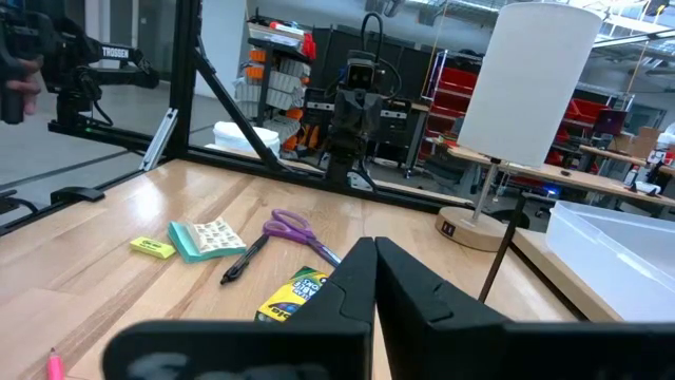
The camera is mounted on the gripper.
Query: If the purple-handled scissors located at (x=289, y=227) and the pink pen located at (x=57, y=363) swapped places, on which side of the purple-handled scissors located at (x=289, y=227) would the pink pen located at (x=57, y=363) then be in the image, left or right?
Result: right
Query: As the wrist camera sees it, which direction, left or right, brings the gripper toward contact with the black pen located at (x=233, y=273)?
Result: left
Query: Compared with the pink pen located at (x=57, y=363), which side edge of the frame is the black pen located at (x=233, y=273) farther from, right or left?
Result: left
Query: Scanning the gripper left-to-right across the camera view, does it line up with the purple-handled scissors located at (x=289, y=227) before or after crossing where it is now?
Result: before
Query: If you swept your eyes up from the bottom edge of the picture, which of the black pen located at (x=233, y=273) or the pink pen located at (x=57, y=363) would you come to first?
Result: the pink pen
